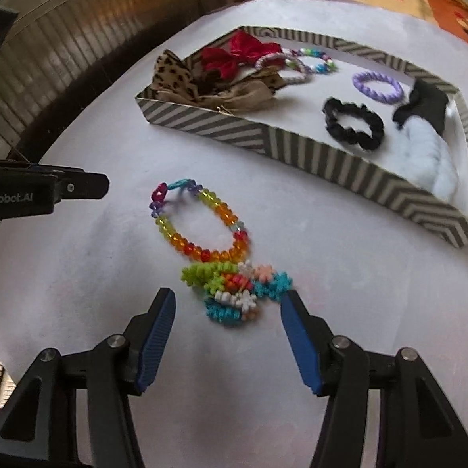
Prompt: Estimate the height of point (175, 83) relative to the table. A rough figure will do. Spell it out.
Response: five centimetres

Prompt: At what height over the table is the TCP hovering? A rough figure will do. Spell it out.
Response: two centimetres

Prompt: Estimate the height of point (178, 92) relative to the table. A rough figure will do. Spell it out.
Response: four centimetres

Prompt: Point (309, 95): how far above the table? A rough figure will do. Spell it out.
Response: zero centimetres

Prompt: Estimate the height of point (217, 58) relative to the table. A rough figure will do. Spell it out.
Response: two centimetres

